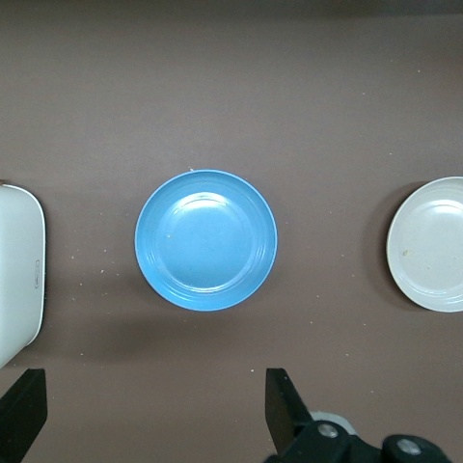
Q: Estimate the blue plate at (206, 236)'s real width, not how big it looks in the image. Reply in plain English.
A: From the image, the width of the blue plate at (206, 236) is estimated at 19.7 cm.
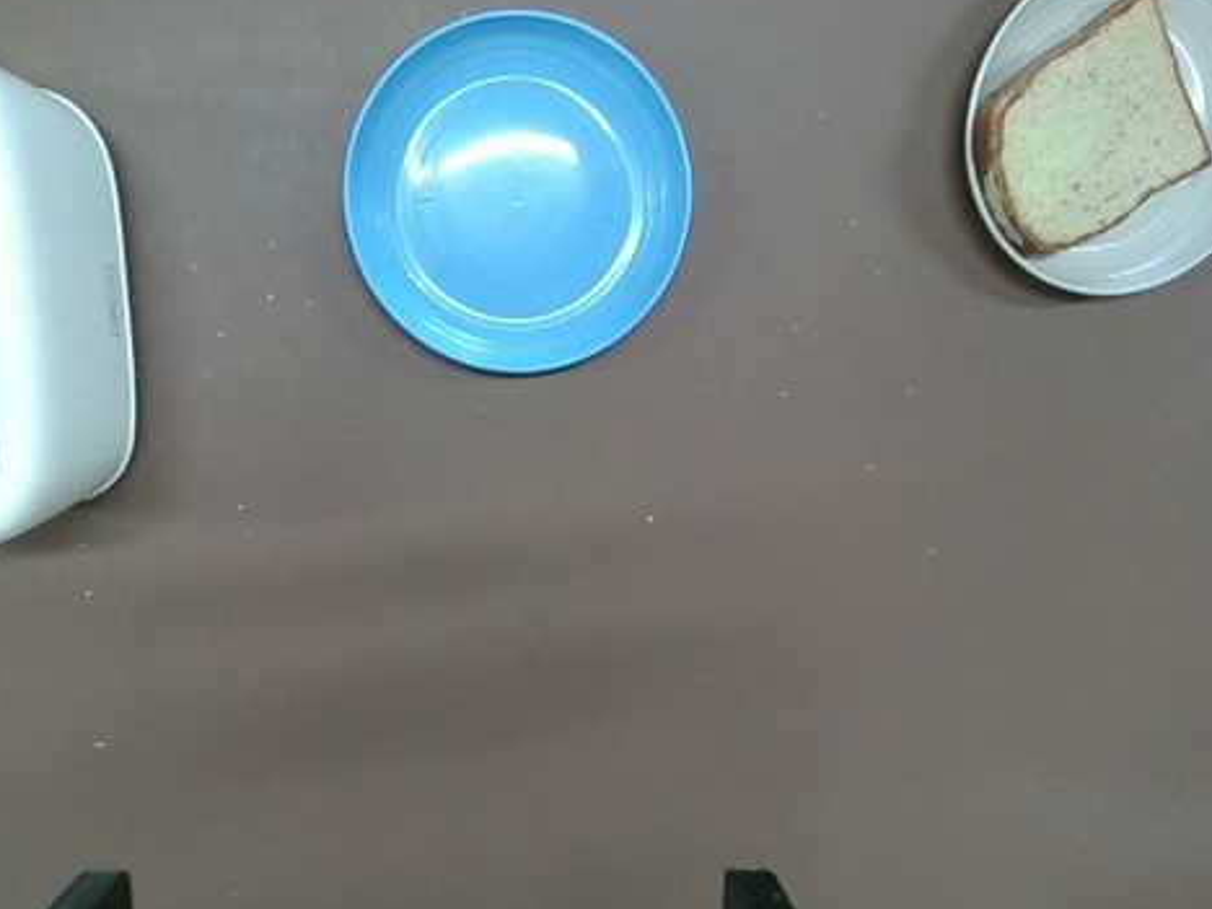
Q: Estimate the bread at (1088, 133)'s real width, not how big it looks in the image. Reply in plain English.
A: From the image, the width of the bread at (1088, 133) is estimated at 12.8 cm.
